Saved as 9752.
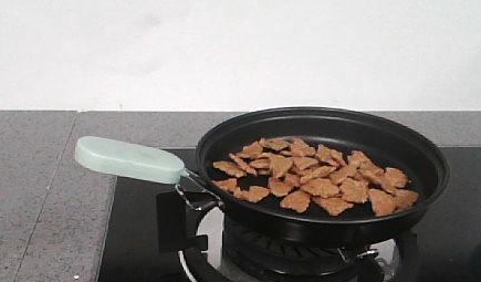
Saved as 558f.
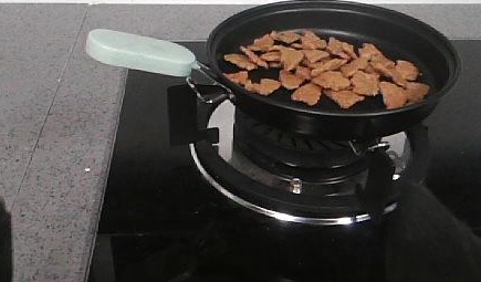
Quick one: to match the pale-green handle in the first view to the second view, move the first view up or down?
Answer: up
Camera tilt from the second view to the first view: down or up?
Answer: up
